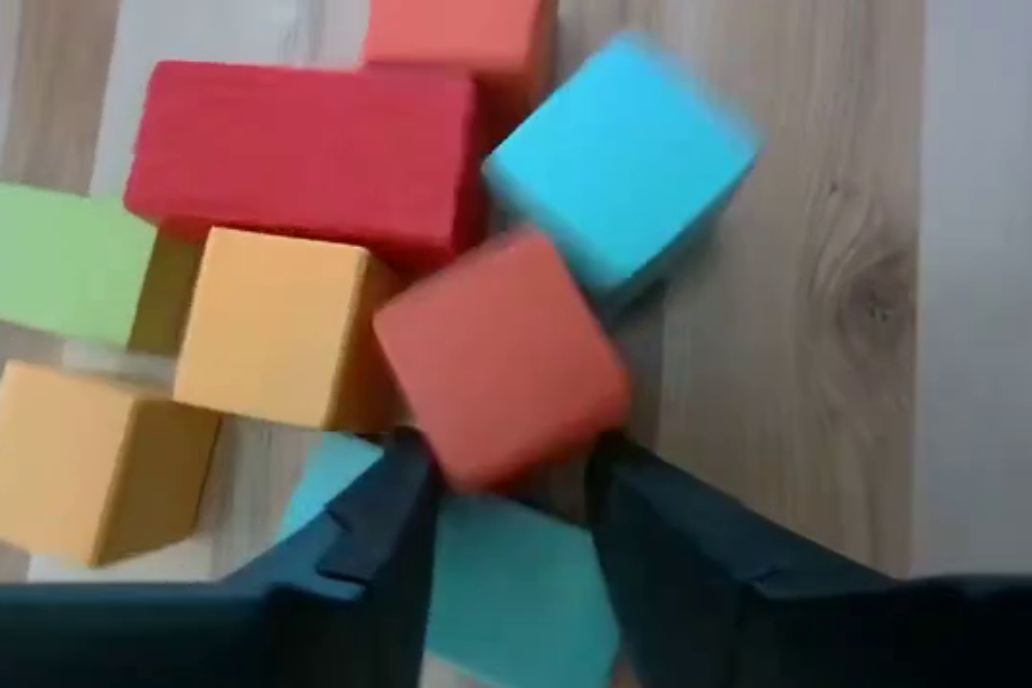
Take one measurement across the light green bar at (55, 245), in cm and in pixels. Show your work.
Actual size ≈ 2.5 cm
Opposite edges: (34, 328), (69, 193)
Apparent size = √((69 − 34)² + (328 − 193)²) = 139 px
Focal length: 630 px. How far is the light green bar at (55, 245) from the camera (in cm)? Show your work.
Distance = focal length × actual size ÷ apparent size = 630 × 2.5 ÷ 139 = 11.3 cm
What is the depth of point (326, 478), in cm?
9.6
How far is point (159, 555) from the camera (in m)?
0.12
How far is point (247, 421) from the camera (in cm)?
12.5
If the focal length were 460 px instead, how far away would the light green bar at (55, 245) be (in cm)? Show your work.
Distance = focal length × actual size ÷ apparent size = 460 × 2.5 ÷ 139 = 8.3 cm
